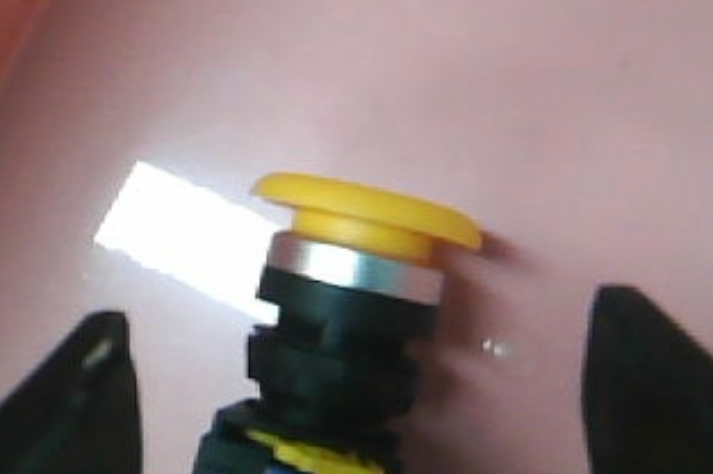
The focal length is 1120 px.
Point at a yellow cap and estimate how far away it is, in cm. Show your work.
Pixel: (342, 213)
Endpoints: (253, 191), (479, 246)
Span in the image = sqrt((479 - 253)^2 + (246 - 191)^2) = 233 px
Actual span ≈ 3.7 cm
Depth = focal length * actual span / span in the image = 1120 * 3.7 / 233 = 17.8 cm
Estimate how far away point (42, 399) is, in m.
0.093
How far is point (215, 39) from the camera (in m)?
0.214
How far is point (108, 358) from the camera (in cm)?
10.0
